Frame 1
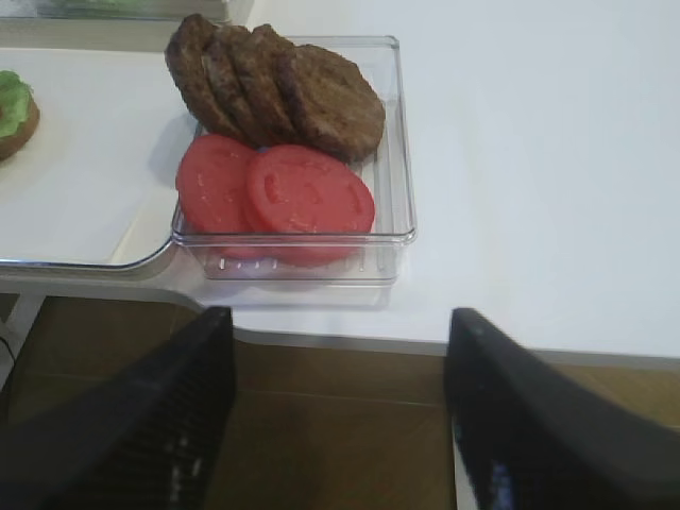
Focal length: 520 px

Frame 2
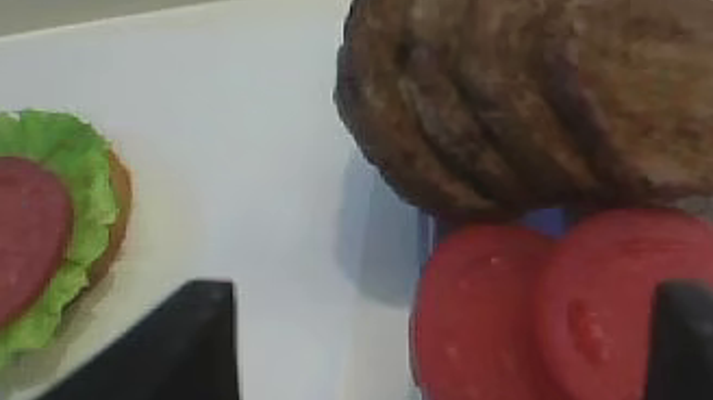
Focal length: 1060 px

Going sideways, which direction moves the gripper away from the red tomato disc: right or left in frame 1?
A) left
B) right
B)
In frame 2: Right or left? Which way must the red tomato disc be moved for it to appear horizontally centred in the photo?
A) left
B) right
A)
